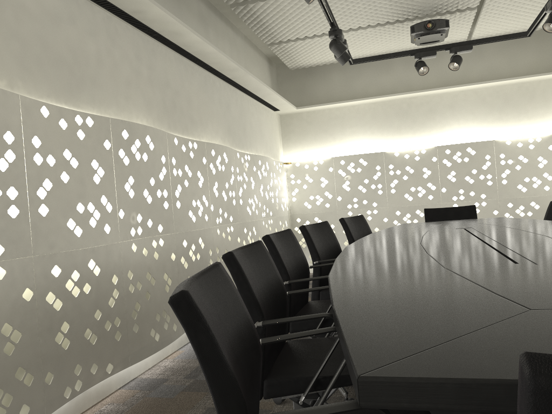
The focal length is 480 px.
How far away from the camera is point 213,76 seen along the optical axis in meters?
4.04

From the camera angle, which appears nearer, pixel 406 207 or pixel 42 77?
pixel 42 77

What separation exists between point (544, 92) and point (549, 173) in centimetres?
90

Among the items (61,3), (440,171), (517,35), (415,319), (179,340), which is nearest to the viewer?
(415,319)

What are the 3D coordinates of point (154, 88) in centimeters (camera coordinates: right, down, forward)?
(-78, -77, 308)

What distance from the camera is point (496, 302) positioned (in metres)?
0.95

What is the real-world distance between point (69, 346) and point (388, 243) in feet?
4.98

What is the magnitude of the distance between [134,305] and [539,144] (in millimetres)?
4597

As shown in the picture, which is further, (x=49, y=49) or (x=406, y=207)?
(x=406, y=207)

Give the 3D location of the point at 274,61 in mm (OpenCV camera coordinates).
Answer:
(-23, -1809, 5954)

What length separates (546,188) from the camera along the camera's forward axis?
5264 mm

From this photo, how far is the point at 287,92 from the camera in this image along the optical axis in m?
6.04

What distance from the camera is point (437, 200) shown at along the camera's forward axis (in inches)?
214

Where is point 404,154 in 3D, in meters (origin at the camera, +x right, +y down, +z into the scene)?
(1.49, -0.60, 5.55)

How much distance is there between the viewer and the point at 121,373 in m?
2.51

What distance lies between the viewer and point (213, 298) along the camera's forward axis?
3.31 feet

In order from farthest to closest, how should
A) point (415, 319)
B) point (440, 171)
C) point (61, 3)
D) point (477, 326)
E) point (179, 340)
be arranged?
point (440, 171) → point (179, 340) → point (61, 3) → point (415, 319) → point (477, 326)

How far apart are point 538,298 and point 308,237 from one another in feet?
6.06

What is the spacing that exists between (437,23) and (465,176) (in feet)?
6.22

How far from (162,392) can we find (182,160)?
153 centimetres

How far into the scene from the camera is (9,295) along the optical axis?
181 cm

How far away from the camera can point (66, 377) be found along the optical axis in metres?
2.06

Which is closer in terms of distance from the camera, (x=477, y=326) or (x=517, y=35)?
(x=477, y=326)
